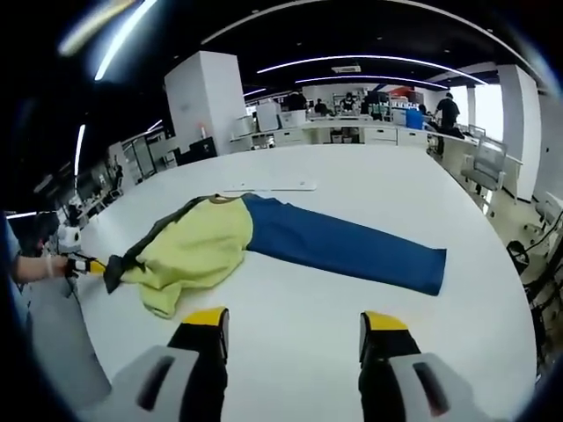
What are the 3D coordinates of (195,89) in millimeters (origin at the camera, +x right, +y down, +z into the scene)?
(-1503, -2146, 2021)

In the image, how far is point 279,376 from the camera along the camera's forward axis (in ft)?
0.439

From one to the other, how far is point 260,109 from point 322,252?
2491mm

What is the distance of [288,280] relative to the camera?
236mm

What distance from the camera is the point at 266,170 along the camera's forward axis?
653 mm

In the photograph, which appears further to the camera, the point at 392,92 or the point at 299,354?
the point at 392,92

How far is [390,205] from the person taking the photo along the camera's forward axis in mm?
346

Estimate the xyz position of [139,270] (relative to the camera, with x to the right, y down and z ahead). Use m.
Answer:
(-0.313, 0.091, 0.279)

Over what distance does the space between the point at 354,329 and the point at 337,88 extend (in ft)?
22.061

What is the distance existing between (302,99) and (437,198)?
165.23 inches

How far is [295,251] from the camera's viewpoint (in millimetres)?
276

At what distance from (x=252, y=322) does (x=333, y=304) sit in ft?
0.312

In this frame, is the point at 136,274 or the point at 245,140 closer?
the point at 136,274

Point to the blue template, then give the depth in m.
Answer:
[352, 246], 0.267 m

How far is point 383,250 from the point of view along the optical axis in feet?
0.812

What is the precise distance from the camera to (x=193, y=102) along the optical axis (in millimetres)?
2167

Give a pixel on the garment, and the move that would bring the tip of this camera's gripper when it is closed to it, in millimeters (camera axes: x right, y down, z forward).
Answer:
[198,251], offset (-182, -10, 179)

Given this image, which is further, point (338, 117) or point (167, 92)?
point (338, 117)

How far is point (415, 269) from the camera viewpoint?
0.206m
